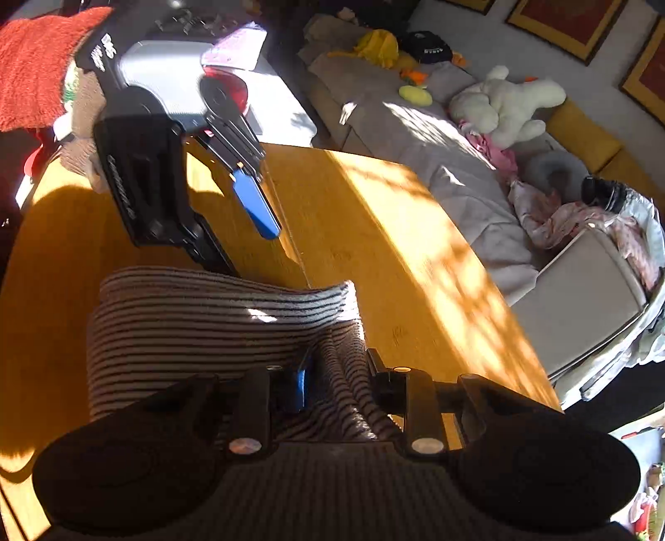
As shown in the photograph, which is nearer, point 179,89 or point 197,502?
point 197,502

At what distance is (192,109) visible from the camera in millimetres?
165

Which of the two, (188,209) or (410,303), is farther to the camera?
(410,303)

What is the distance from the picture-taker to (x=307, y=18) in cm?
179.2

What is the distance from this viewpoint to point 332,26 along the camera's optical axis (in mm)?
1717

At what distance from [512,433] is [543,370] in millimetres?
360

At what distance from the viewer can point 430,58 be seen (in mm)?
1539

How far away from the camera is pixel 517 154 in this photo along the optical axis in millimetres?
1117

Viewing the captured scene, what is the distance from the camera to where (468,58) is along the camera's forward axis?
150.8 cm

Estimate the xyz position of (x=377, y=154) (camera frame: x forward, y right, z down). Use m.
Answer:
(1.155, 0.165, -0.505)

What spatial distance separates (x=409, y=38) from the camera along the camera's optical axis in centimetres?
158.4

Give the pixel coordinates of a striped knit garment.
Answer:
(216, 325)

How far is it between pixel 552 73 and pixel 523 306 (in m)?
1.423

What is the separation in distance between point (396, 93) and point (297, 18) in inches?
54.97

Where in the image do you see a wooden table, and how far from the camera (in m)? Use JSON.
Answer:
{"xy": [374, 233], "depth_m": 0.353}

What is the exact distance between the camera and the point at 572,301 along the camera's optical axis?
0.558 meters

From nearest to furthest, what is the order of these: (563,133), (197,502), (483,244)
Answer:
(197,502)
(483,244)
(563,133)

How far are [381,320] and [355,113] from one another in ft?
4.203

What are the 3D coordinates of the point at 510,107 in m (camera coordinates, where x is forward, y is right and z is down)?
(1.091, 0.801, -0.798)
